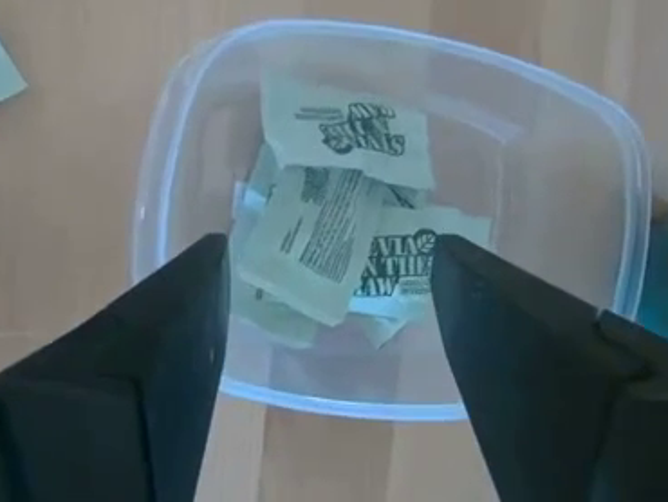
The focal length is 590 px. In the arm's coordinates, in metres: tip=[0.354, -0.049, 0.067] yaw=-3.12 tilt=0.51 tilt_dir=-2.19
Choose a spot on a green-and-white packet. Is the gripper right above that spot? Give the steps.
Green-and-white packet: pixel (307, 248)
Spot straight below the gripper: (228, 246)
Offset right in the picture ≈ 0.022 m
Offset up in the picture ≈ 0.000 m
Picture right, in the arm's axes = (cos(yaw), sin(yaw)) = (cos(-3.12), sin(-3.12)) = (-1.000, -0.022)
Picture up, in the arm's axes = (-sin(yaw), cos(yaw)) = (0.022, -1.000)
Move = offset right · picture right + offset up · picture up = 0.022 · (-1.000, -0.022) + 0.000 · (0.022, -1.000) = (-0.022, 0.000) m
Goal = tip + move = (0.354, -0.049) + (-0.022, 0.000) = (0.332, -0.049) m
Distance to move = √((-0.022)² + 0.000²) = 0.022 m
Lined up (within 0.02 m)? 0.022 ≥ 0.02, so no
